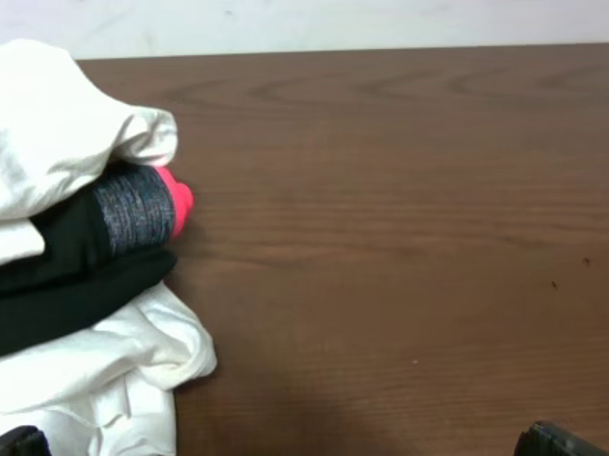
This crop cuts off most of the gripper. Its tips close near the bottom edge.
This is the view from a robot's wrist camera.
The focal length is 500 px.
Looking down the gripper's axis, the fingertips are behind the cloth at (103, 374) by 102 mm.
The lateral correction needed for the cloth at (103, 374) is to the left.
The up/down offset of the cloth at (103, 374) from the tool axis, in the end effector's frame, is 60 mm down.
